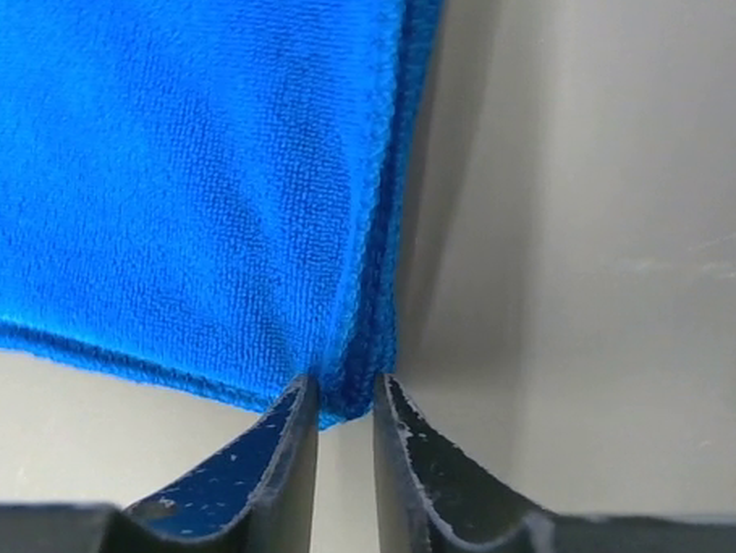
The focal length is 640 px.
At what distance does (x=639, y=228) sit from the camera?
13.1 centimetres

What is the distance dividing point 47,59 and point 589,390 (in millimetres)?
152

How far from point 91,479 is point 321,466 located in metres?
0.07

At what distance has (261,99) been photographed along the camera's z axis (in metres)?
0.14

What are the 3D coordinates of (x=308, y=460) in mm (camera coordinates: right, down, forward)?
(-10, 32, 110)

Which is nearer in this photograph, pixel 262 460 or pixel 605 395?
pixel 262 460

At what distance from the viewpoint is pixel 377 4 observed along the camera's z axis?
13.2 centimetres

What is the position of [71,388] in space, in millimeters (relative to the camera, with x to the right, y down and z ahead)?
(-86, 33, 181)

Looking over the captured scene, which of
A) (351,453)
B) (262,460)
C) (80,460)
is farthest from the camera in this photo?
(80,460)

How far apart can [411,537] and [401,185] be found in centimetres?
8.9

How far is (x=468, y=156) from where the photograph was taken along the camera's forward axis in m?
0.14

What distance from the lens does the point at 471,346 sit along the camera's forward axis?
14.6 cm

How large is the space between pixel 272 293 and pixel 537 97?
73 mm

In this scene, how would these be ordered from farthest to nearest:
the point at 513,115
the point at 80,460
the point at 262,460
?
the point at 80,460 > the point at 513,115 > the point at 262,460

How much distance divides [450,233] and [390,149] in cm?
2.3

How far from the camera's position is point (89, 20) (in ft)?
0.50

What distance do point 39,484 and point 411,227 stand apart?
0.470 ft

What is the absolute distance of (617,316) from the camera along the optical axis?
0.444ft

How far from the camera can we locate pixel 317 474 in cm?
16.4

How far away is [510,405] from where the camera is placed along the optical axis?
146 mm

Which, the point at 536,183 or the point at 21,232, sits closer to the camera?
the point at 536,183

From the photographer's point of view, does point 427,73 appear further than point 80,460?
No

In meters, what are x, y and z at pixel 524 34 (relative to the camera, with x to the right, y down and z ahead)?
(0.032, -0.049, 0.131)
